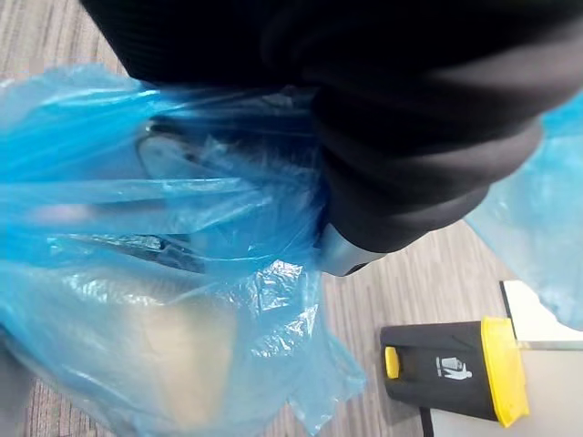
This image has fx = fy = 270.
The depth gap between the surface at (487, 53) and the farther surface at (12, 208) is 2.3 inches.
The depth gap between the surface at (27, 70) and the farther surface at (430, 391) is 17.7 inches.
The depth gap between the surface at (488, 149) and the farther surface at (139, 50) is 1.0 inches.
The camera depth at the surface at (543, 51) is 1.9 inches.
The vector from the surface at (139, 50) to the surface at (12, 208) has a length of 3.2 inches.
